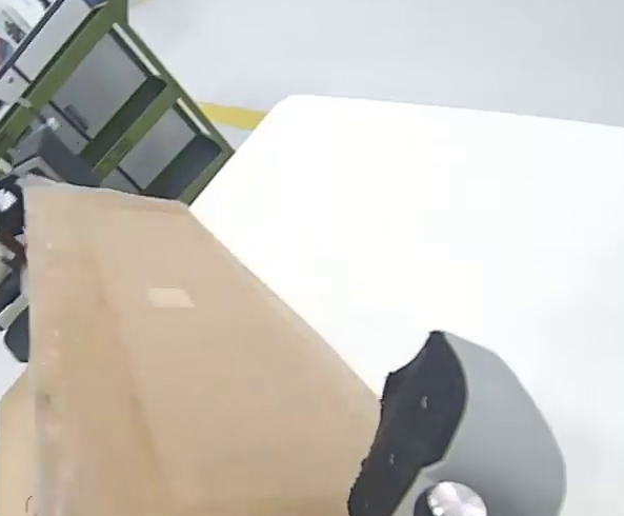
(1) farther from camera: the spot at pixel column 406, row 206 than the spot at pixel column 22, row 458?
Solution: yep
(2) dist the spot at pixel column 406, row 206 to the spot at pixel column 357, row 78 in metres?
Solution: 1.70 metres
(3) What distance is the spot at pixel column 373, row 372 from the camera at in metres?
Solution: 0.40 metres
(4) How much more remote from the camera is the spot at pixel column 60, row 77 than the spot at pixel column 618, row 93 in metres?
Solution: 0.24 metres
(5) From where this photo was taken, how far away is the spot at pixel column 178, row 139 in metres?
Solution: 2.08 metres
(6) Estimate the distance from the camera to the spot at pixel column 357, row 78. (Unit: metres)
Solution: 2.07 metres
